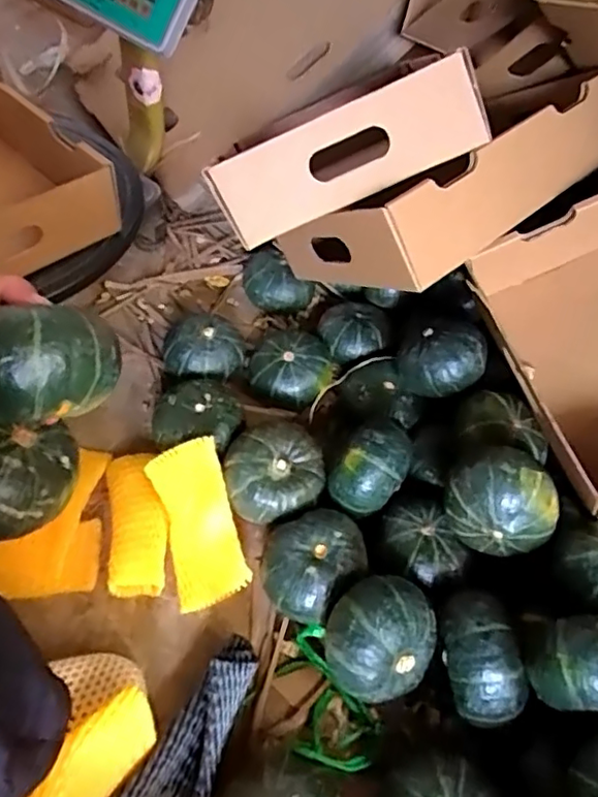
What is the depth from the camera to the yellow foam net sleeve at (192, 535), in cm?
57.4
